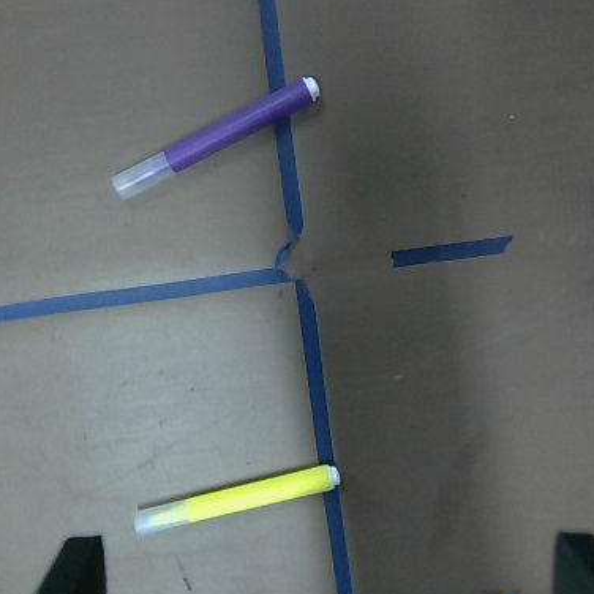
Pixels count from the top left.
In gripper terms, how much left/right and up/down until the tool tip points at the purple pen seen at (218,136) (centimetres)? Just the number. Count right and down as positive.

-4.6, -11.2

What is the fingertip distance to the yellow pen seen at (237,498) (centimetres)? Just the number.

31.6

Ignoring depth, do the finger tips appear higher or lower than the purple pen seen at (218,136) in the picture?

Lower

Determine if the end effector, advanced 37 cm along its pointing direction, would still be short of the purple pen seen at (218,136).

No

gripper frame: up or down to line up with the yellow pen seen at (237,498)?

down

